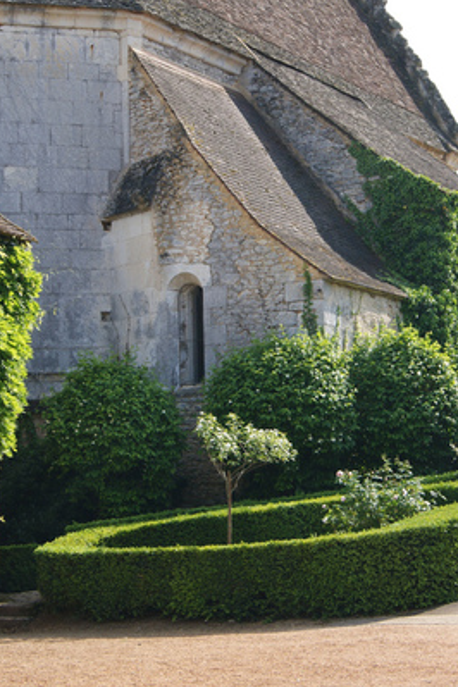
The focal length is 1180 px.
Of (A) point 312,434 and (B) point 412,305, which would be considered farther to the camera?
(B) point 412,305

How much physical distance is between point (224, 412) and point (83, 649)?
754cm

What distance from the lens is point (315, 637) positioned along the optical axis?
10.0m

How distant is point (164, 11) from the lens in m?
22.0

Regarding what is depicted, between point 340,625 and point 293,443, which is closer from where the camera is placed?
point 340,625

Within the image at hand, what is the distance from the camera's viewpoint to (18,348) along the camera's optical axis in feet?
47.8

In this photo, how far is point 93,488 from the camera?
58.9 feet

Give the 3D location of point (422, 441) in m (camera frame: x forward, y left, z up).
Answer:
(18.47, -3.01, -1.52)

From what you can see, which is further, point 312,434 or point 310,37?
point 310,37

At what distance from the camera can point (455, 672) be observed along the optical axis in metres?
7.84

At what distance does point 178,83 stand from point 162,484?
308 inches

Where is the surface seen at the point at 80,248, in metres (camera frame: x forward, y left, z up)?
(20.78, 2.61, 1.66)

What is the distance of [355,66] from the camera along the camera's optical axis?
29860mm

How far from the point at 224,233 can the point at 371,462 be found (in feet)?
14.7

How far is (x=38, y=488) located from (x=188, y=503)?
7.86ft

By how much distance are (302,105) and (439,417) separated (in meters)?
8.24

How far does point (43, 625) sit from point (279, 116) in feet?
45.9

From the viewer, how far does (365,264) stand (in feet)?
72.3

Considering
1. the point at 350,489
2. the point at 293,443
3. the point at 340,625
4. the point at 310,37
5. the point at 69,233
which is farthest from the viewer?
the point at 310,37

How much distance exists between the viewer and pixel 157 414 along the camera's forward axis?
1827 centimetres

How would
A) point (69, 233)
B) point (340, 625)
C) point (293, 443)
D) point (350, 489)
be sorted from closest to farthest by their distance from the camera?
point (340, 625), point (350, 489), point (293, 443), point (69, 233)

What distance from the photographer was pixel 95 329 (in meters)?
20.8

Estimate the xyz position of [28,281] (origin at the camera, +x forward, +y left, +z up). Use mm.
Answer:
(14968, 2523, 783)
